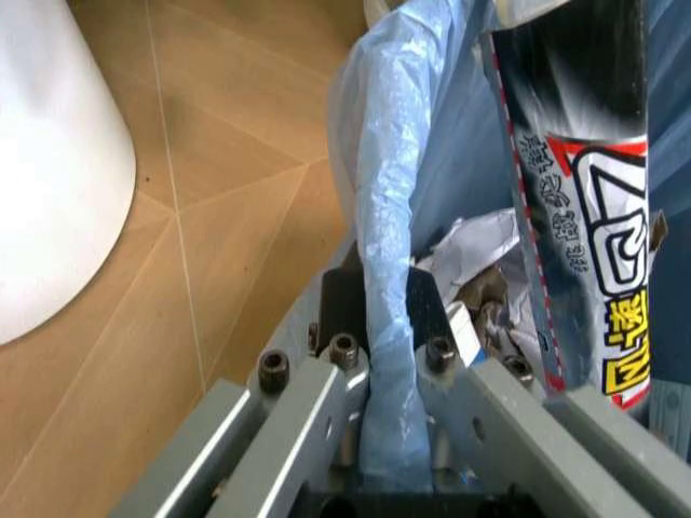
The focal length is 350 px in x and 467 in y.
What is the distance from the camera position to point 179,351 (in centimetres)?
43.9

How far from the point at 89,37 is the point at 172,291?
0.425m

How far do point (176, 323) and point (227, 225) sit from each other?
12.3 centimetres

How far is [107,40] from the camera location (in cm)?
61.4

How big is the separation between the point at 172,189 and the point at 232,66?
20.7 centimetres

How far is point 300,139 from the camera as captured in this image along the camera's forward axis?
0.562 m

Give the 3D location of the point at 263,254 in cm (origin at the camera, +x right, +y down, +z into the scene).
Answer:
(-11.0, -0.7, 49.1)

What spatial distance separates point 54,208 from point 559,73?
1.535 ft

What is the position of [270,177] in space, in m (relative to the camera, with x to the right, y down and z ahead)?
(-0.110, -0.096, 0.535)

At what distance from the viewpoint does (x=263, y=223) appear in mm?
507

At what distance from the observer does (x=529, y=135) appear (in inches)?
3.93

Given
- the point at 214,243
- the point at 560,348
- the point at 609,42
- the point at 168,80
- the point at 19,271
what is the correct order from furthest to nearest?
the point at 168,80
the point at 214,243
the point at 19,271
the point at 560,348
the point at 609,42

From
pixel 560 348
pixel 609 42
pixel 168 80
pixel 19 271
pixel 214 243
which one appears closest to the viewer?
pixel 609 42

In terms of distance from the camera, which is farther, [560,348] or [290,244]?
[290,244]

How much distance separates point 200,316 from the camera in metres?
0.455

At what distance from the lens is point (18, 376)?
41.8 centimetres

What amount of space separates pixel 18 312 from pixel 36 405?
0.277 feet

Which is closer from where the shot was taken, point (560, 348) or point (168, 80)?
point (560, 348)

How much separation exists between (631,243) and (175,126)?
23.56 inches

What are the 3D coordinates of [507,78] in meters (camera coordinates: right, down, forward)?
(0.046, -0.038, 0.096)

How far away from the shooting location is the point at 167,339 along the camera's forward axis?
0.443m

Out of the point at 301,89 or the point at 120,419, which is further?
the point at 301,89

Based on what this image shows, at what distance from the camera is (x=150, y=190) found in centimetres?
51.5
